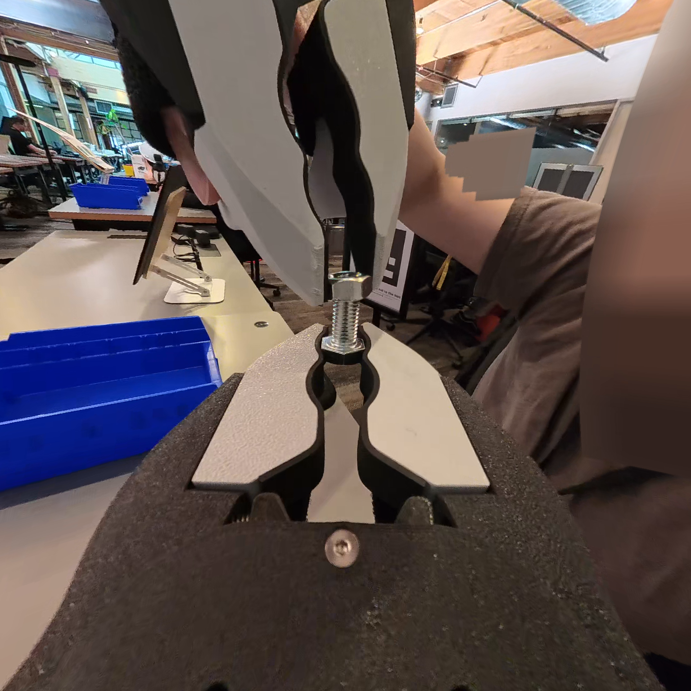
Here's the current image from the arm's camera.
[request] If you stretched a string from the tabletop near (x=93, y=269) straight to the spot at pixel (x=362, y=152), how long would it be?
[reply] About 51.7 inches.
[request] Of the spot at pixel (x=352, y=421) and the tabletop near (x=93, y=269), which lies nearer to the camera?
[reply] The spot at pixel (x=352, y=421).
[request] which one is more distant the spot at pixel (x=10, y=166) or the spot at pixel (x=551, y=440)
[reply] The spot at pixel (x=10, y=166).
